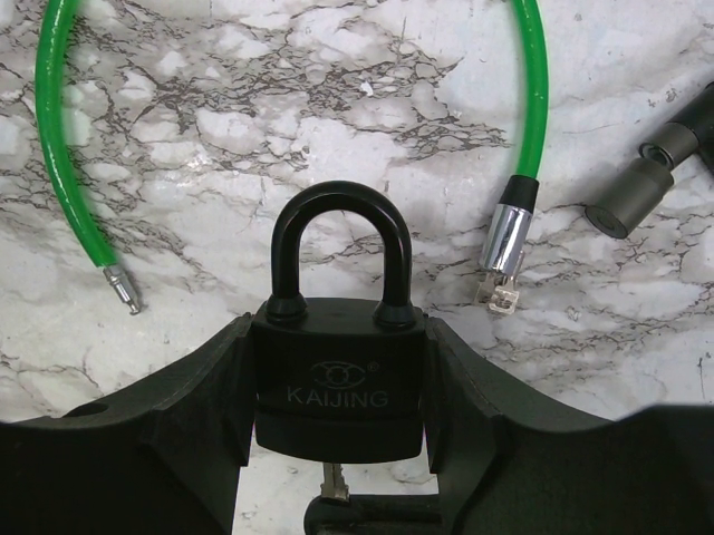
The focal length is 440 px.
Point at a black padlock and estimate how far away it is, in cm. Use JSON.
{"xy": [338, 361], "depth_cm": 12.6}
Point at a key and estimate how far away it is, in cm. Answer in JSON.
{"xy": [336, 489], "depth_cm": 16.1}
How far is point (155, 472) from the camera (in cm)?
6.9
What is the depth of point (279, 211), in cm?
26.4
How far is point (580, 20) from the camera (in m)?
0.254
